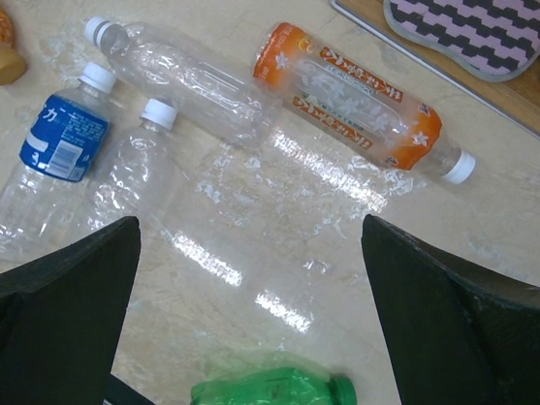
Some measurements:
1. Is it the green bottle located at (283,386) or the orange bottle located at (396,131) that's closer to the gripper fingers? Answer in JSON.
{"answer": "orange bottle"}
